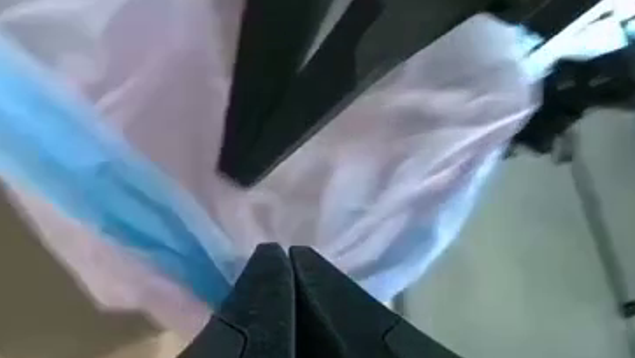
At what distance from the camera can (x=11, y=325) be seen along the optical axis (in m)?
0.289

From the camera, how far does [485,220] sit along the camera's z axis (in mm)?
2062

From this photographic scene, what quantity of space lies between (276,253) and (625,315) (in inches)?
100.37

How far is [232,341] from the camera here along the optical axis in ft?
0.215

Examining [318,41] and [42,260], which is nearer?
[318,41]

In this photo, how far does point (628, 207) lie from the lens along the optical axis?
9.233ft

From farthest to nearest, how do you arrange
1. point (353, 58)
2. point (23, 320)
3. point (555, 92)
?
point (555, 92) → point (23, 320) → point (353, 58)

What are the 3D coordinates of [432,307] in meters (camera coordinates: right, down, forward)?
(0.318, 0.365, 1.670)

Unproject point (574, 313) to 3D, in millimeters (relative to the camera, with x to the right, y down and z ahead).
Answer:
(880, 465, 2105)

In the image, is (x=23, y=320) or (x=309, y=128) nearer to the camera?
(x=309, y=128)

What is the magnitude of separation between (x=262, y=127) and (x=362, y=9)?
0.105ft

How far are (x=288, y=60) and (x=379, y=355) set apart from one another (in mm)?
71

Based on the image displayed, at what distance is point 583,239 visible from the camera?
241.5 centimetres

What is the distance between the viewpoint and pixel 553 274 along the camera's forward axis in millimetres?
2153

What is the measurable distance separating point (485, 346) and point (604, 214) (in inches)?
47.58

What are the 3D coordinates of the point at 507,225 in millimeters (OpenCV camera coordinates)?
(665, 164, 2128)

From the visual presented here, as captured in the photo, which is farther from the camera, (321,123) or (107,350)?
(107,350)

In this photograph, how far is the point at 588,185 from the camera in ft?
8.797

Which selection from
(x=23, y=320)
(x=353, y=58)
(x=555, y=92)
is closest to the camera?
(x=353, y=58)

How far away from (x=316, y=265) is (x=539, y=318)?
204.6 centimetres

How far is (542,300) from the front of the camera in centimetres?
202.8

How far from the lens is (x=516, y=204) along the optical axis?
2242 millimetres

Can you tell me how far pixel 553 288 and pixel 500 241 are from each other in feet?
0.854
